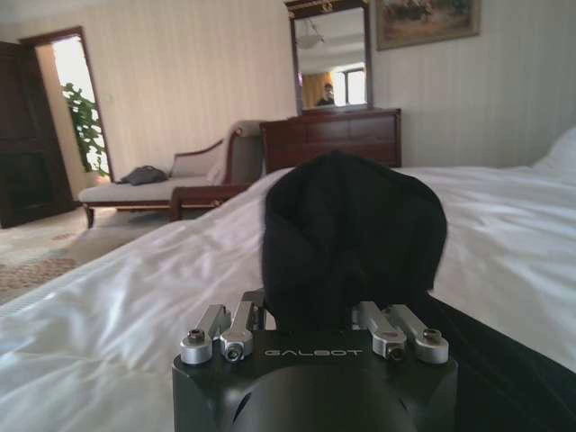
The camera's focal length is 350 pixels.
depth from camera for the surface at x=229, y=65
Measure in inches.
136.8 in
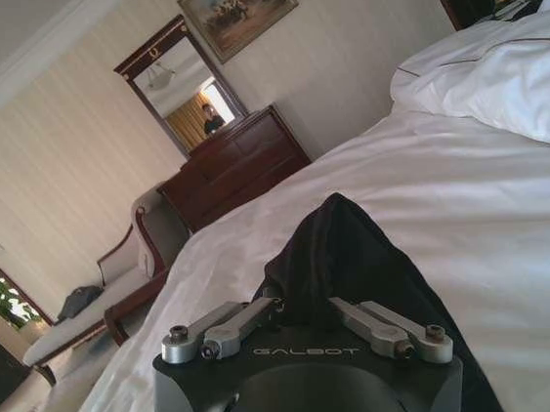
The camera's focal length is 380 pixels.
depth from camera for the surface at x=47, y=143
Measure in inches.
139.3 in
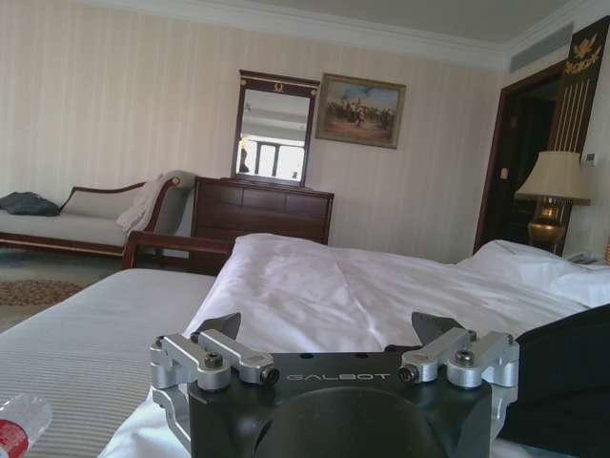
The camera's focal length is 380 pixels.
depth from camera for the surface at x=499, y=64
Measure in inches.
143.8 in
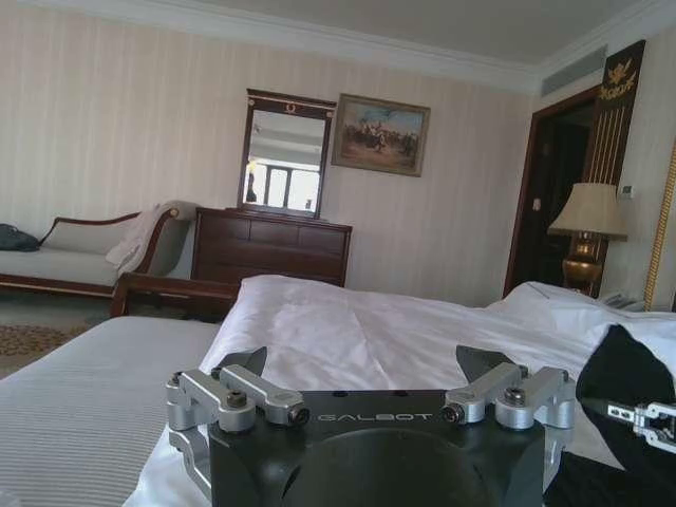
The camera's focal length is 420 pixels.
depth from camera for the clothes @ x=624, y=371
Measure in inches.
17.5 in
